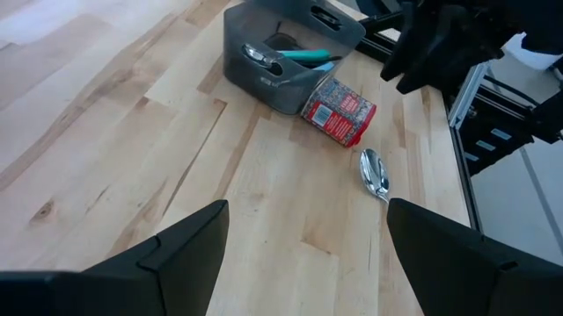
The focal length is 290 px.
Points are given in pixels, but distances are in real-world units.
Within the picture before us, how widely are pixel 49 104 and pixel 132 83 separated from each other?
0.082 meters

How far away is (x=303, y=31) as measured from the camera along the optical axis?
0.493 m

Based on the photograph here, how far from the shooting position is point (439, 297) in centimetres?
7.8

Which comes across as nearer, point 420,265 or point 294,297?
point 420,265

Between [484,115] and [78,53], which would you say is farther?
[484,115]

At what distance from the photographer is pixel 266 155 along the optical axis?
335mm

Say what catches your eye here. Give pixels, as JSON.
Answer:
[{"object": "grey bin", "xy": [286, 53]}]

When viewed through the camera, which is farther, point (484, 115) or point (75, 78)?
point (484, 115)

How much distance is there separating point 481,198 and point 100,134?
2.134 metres

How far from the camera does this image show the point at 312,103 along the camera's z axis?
366 mm

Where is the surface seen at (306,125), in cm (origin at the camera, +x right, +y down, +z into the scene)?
(3.1, -4.8, 38.8)

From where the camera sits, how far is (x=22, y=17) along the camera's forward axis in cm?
33.0

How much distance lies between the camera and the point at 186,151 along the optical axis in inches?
11.91

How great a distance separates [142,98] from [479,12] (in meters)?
0.328

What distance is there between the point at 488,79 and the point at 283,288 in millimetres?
689

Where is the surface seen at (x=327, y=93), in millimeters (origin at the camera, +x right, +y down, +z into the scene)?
(56, -87, 367)

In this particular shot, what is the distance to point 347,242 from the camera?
0.998 ft

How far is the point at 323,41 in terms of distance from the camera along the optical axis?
489 mm
